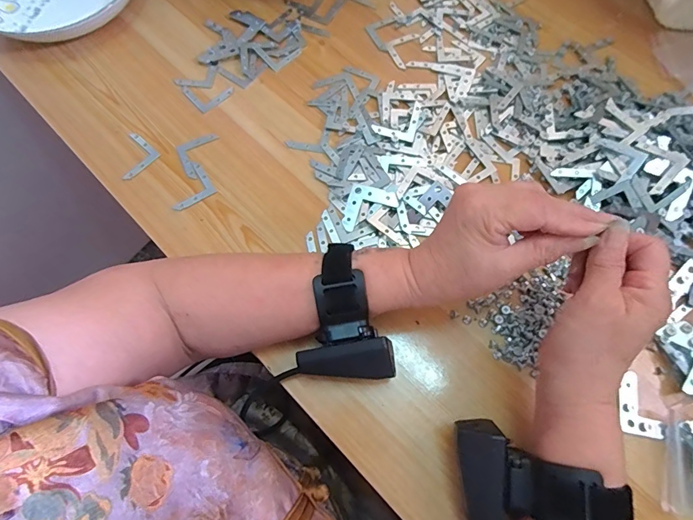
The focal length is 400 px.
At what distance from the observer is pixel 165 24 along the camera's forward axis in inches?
18.29

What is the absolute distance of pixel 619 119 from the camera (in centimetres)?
38.0

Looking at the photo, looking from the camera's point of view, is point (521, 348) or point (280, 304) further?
point (521, 348)

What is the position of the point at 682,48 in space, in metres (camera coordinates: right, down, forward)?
(0.366, -0.231, 0.441)

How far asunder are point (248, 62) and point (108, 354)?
345 millimetres

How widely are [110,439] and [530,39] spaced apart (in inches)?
20.66

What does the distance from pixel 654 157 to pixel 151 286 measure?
16.71 inches

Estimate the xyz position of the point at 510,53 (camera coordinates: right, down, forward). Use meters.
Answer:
(0.180, -0.227, 0.444)

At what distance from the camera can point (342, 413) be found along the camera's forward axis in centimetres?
31.6

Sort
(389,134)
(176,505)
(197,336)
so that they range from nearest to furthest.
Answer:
(176,505) < (197,336) < (389,134)

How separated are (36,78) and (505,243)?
1.708ft

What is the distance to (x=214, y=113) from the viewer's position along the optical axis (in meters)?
0.42

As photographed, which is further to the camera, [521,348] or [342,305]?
[521,348]

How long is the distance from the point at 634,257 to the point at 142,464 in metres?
0.29

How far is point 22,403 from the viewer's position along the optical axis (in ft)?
0.56

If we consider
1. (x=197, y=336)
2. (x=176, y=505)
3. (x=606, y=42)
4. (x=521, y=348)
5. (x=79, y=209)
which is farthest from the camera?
(x=79, y=209)

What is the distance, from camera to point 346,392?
321mm

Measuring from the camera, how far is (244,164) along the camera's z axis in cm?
39.5

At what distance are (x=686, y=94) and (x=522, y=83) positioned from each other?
6.60 inches

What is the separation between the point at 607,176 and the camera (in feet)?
1.19

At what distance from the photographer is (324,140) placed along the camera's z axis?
406 millimetres

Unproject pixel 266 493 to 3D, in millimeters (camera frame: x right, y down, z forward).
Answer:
(-41, 120, 208)
